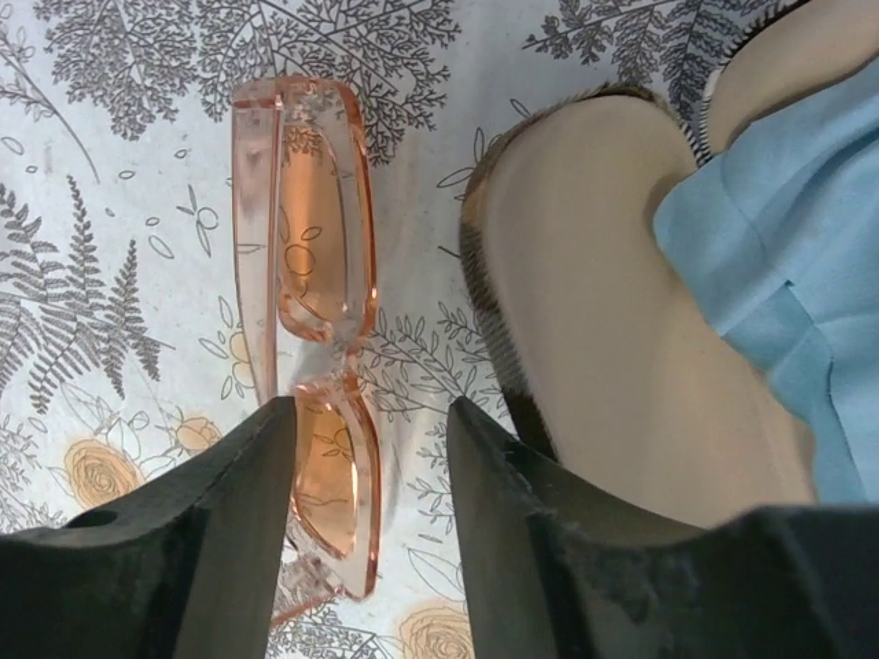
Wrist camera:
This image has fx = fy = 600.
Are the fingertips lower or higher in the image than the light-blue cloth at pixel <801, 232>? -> Lower.
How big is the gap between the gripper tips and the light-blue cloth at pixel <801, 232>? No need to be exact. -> Roughly 10 cm.
